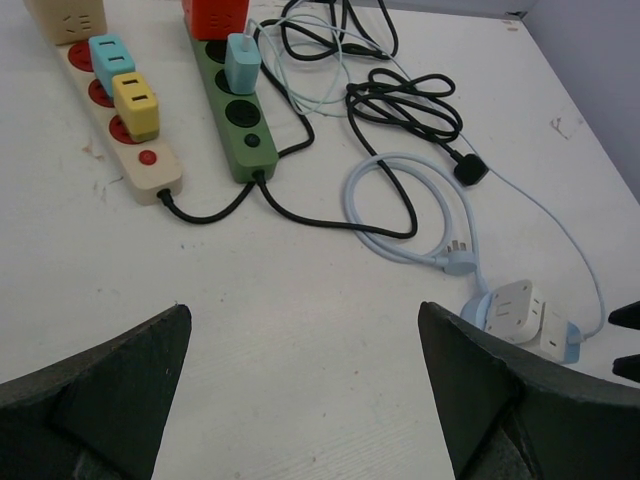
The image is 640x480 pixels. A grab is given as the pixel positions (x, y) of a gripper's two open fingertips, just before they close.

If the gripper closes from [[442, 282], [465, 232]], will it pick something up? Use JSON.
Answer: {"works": true}

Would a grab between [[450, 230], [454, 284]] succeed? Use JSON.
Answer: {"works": true}

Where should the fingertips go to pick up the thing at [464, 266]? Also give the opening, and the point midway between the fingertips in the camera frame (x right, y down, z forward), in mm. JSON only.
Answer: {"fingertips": [[452, 231], [458, 283]], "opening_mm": 67, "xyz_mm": [154, 16, 465]}

